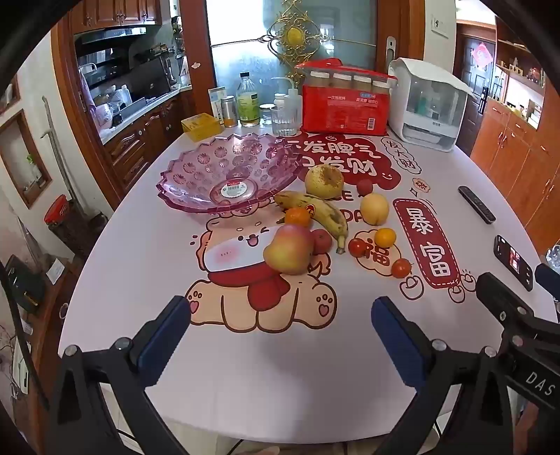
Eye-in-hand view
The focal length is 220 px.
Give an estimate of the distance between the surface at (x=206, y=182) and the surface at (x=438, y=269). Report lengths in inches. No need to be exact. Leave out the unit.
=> 19
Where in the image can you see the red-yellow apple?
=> (x=289, y=250)
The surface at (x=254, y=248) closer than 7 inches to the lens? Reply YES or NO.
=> NO.
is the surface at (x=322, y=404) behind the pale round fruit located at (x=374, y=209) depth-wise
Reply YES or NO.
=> NO.
